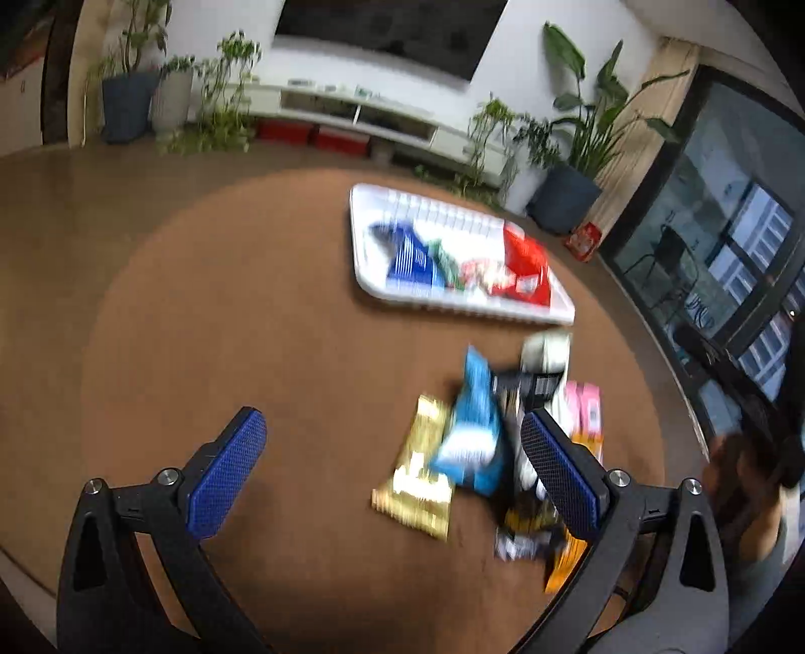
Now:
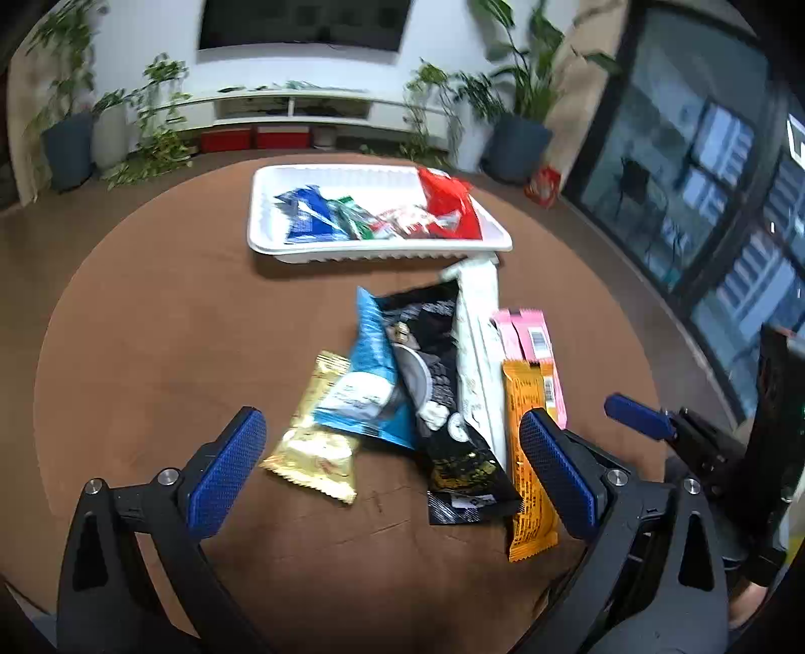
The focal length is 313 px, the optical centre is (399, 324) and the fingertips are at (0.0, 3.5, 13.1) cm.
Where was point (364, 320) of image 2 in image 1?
[474, 380]
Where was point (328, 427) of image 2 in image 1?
[435, 473]
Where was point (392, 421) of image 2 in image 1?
[488, 472]
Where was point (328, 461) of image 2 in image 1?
[431, 503]
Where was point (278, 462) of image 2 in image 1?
[386, 499]
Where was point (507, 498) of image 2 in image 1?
[557, 539]
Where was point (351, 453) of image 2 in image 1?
[450, 497]
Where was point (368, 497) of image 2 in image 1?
[454, 534]
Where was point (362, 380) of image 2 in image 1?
[474, 435]
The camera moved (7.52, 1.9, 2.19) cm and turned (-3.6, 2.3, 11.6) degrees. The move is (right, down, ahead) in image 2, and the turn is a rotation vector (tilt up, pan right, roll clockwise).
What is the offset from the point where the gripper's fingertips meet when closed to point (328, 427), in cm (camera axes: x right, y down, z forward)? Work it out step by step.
Same point in image 1: (435, 473)
Lens distortion: too large to triangulate
Depth ≈ 17.7 cm
Right of the camera ≈ -4.3 cm
Down from the camera ≈ 6.2 cm
From the fingertips = (right, down, depth) − fingertips = (-4.3, 6.2, 17.7) − (0.0, 3.5, 13.1) = (-4.3, 2.7, 4.6) cm
Between the fingers? no
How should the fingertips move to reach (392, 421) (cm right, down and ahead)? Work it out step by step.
Same point in image 1: (488, 472)
Lens distortion: too large to triangulate
Depth ≈ 17.8 cm
Right of the camera ≈ -0.5 cm
Down from the camera ≈ 5.7 cm
From the fingertips = (right, down, depth) − fingertips = (-0.5, 5.7, 17.8) − (0.0, 3.5, 13.1) = (-0.5, 2.2, 4.7) cm
Between the fingers? no
